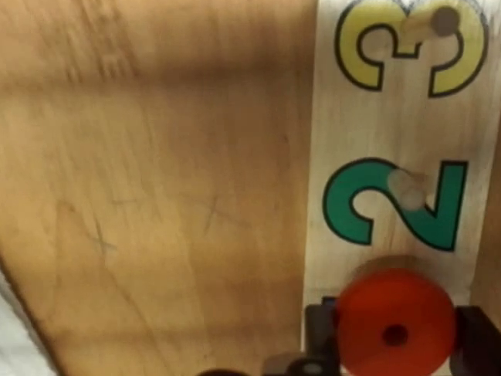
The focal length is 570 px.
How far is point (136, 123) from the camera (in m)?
0.173
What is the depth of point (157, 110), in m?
0.171
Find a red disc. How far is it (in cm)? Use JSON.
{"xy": [394, 310], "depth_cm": 16.3}
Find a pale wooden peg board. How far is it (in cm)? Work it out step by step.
Location: (394, 125)
Edges: (311, 139), (494, 148)
Apparent size = √((494 − 311)² + (148 − 139)²) = 183 px
Real size ≈ 5.6 cm
Depth = focal length × real size / apparent size = 570 × 5.6 / 183 = 17.4 cm
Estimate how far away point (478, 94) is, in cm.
16.8
